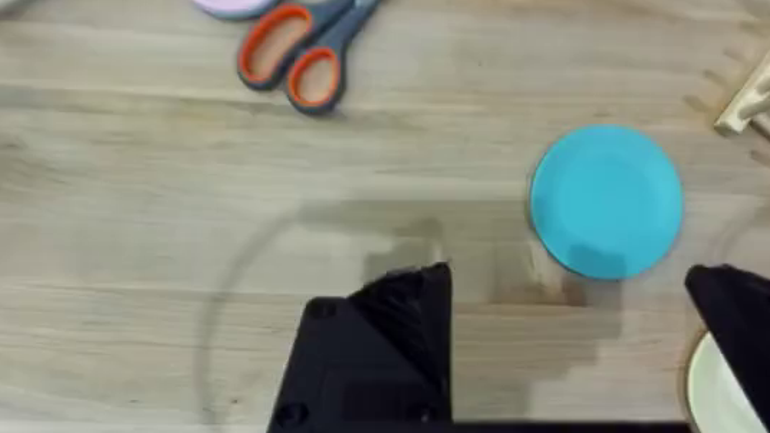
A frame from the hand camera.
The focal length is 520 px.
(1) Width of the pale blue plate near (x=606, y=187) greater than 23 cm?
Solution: no
